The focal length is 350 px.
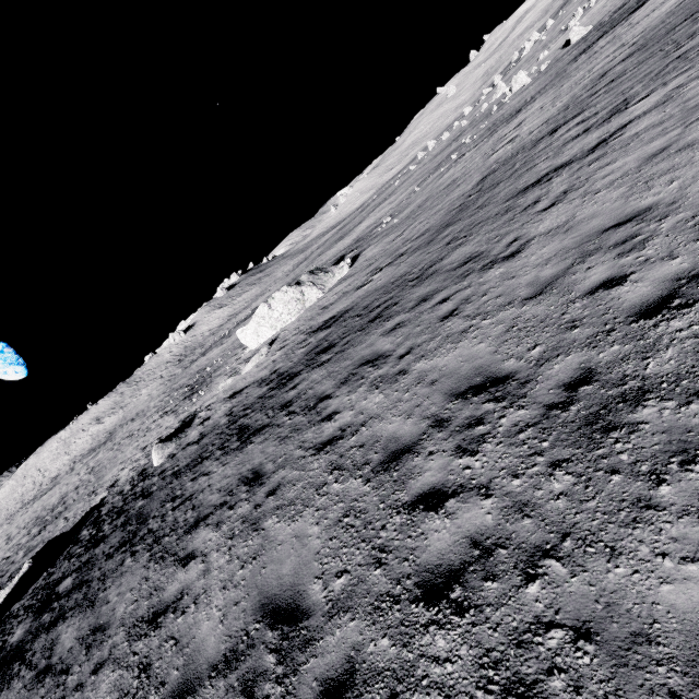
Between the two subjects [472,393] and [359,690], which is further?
[472,393]

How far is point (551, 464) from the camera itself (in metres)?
3.62

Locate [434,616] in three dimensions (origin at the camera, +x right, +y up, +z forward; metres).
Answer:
(0.78, -2.47, 3.23)

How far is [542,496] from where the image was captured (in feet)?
11.2

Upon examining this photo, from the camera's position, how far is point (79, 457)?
5378 cm

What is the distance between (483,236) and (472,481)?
28.6 ft

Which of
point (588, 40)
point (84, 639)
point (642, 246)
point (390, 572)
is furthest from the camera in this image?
point (588, 40)

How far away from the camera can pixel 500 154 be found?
18.1 m

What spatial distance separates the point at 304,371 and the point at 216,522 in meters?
5.93

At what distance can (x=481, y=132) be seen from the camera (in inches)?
1241

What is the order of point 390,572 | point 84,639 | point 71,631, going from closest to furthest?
point 390,572
point 84,639
point 71,631

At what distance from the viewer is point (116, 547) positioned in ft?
35.8

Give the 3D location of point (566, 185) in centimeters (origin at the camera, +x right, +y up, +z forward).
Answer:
(573, 435, 924)

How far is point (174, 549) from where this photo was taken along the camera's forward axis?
8039mm

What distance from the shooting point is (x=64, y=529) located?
822 inches

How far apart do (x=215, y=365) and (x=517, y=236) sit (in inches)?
1206

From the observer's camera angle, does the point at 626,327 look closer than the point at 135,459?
Yes

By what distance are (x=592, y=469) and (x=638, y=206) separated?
551 cm

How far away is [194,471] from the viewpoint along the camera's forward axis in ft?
38.9

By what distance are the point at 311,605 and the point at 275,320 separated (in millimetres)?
20805

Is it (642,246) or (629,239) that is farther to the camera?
(629,239)

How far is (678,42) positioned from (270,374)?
1878 centimetres

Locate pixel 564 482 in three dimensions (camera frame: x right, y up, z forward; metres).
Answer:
(2.08, -1.29, 3.39)
